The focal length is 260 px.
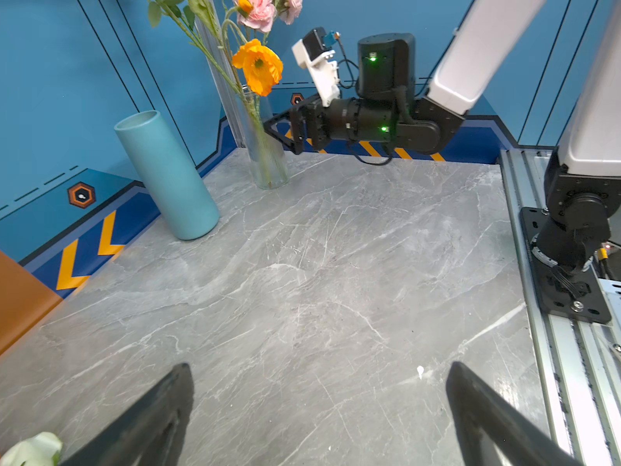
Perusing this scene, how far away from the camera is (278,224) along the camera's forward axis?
0.533 meters

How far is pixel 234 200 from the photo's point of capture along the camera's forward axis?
0.619 meters

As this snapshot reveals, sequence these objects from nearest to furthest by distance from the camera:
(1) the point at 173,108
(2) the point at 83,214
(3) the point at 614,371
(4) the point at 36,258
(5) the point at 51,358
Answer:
(3) the point at 614,371
(5) the point at 51,358
(4) the point at 36,258
(2) the point at 83,214
(1) the point at 173,108

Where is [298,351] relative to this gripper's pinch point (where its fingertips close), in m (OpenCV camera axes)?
(-0.019, 0.096, 0.252)

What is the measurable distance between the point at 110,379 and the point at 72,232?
11.68 inches

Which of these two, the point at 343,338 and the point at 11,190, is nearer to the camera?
the point at 343,338

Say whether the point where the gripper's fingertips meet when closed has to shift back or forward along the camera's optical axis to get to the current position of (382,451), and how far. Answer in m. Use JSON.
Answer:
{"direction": "forward", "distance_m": 0.167}

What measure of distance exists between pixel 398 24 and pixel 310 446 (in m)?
0.688

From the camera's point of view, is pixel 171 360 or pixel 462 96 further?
pixel 171 360

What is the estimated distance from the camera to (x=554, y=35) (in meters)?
0.446

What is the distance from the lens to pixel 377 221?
492 millimetres

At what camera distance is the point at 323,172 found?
0.647 metres

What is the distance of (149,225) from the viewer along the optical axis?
24.11 inches

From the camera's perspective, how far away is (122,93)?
0.546 m

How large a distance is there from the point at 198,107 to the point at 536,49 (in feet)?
2.526

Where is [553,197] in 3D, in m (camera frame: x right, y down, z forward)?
(0.288, -0.039, 0.297)

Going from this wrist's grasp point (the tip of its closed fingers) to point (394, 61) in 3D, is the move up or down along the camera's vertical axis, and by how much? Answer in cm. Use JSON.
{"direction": "up", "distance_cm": 24.6}

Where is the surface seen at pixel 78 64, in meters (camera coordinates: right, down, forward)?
(-0.412, -0.281, 0.475)

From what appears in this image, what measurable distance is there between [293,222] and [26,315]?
48.2 centimetres

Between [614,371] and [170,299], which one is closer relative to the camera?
[614,371]

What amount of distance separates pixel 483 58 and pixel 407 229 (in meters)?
0.261

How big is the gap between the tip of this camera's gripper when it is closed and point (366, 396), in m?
0.246

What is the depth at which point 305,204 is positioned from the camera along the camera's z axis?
0.563 m

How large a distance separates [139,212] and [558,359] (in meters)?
0.776

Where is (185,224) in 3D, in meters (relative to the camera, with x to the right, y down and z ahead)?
(-0.238, -0.016, 0.508)

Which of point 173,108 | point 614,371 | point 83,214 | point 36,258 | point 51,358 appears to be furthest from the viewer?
point 173,108

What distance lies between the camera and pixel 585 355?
29.3 cm
